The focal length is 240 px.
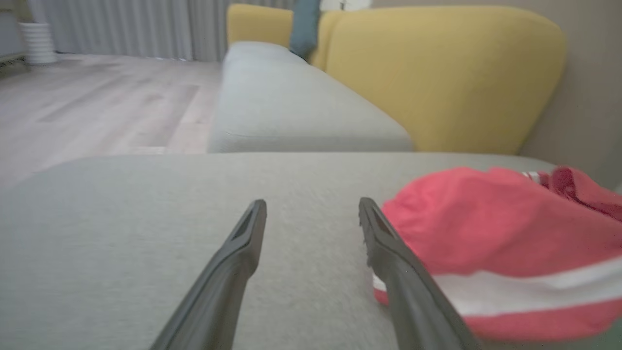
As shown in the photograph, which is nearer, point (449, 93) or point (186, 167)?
point (186, 167)

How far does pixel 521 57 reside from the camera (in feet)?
1.744

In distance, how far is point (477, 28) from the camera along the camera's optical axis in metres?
0.548

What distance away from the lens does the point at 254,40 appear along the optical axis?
2.398 meters

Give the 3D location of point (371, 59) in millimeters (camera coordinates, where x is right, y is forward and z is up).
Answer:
(250, 970, 522)

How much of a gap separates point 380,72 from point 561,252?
88.2 centimetres

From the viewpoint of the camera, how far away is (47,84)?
1651mm

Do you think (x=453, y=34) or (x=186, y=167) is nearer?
(x=186, y=167)

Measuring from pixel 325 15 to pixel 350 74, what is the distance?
2.404 feet

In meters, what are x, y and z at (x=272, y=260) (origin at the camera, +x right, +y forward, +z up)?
(-0.034, 0.212, -0.067)

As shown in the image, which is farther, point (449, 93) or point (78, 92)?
point (78, 92)

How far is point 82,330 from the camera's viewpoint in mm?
150

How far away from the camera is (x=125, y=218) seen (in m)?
0.237

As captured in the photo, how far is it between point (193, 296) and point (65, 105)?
201.6 cm

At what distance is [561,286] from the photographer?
0.547 feet

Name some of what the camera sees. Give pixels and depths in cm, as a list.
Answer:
- yellow chair (437,72): 64.6 cm
- garment (495,243): 16.4 cm

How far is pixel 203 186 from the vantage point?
0.296m

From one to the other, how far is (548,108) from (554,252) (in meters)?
0.742
